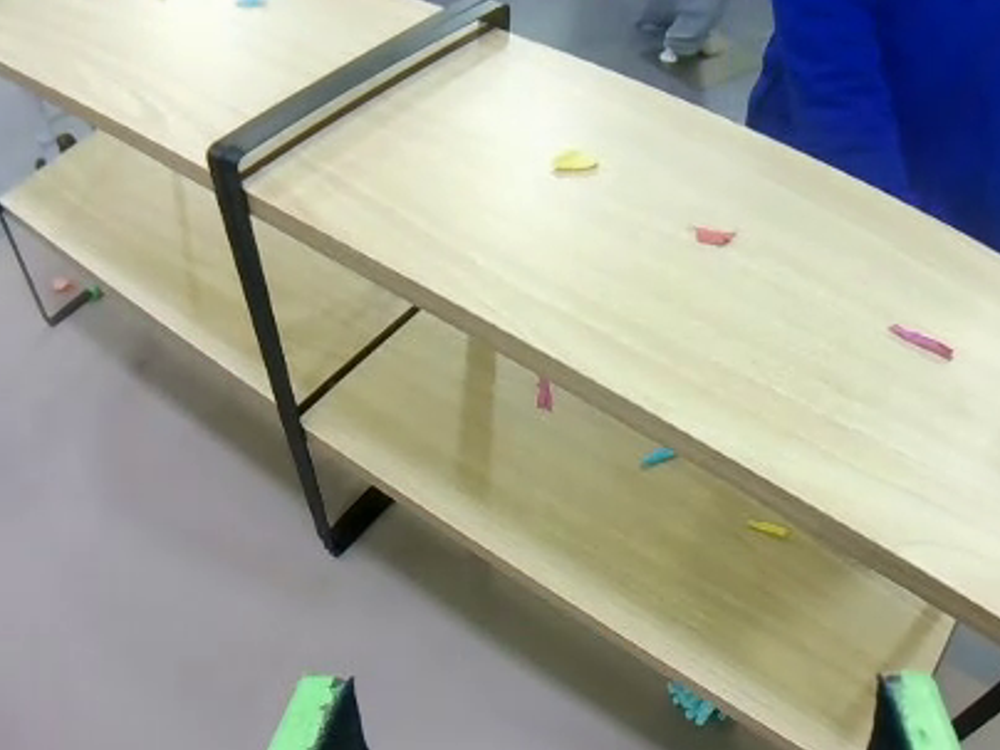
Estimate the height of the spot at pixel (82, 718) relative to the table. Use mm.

0 millimetres

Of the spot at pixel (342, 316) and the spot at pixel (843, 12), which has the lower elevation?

The spot at pixel (342, 316)

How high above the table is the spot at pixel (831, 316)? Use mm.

341 millimetres

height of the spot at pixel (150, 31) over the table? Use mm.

343 millimetres

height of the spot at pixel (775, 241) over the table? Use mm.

341 millimetres

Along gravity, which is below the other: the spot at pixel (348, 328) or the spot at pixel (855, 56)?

The spot at pixel (348, 328)

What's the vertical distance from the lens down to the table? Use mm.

595 millimetres

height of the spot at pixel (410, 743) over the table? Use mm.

0 millimetres

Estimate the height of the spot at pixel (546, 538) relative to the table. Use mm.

163 millimetres

